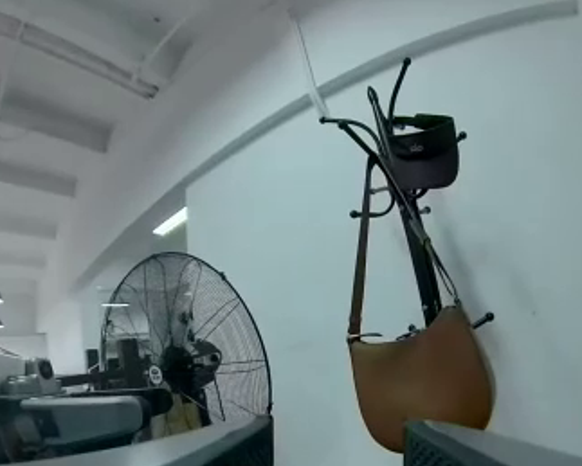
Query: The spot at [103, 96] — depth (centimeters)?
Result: 241 cm.
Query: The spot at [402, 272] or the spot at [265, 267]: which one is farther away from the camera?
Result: The spot at [265, 267].
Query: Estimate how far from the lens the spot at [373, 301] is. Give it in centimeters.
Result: 91 cm.
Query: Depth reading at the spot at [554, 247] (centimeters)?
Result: 60 cm.
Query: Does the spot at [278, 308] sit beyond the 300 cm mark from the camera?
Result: No.
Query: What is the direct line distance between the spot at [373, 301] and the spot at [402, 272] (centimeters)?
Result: 15 cm.
